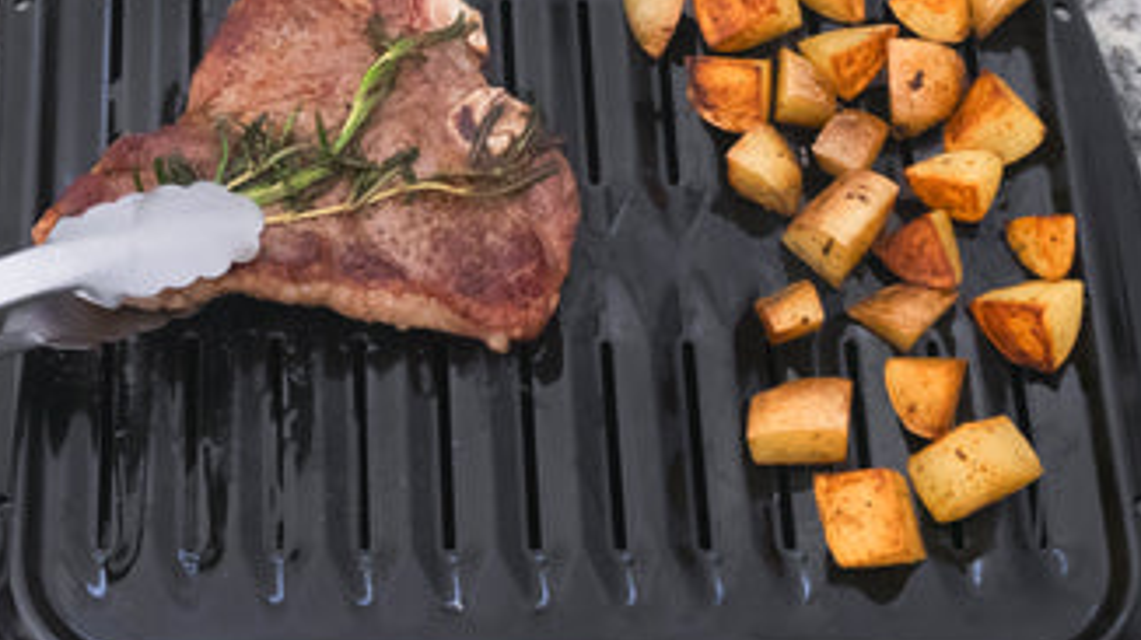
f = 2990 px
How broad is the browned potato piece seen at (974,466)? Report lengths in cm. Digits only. 2.8
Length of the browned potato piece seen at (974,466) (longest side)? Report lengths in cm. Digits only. 4.2
